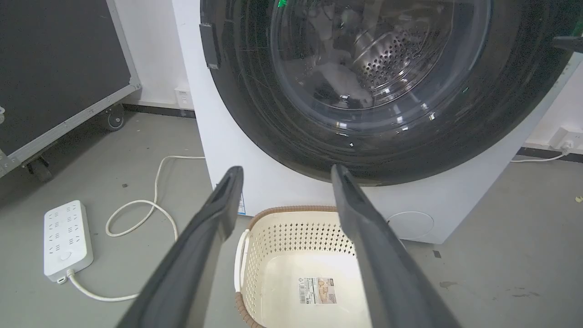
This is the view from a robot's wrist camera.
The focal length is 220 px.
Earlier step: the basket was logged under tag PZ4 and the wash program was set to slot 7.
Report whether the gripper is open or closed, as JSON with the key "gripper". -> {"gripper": "open"}
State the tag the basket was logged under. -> The basket was logged under tag PZ4.
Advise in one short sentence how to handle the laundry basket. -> Grip it firmly by its rim or handle and lift it slowly, keeping it level.
What's the camera depth reading for the perforated steel drum at [387, 64]? Round it. -> 38 centimeters
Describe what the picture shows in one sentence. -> A gripper's two dark fingers reach toward a cream perforated basket on a grey floor in front of a white front-loading washing machine with a round dark door, with a white power strip lying to the left.
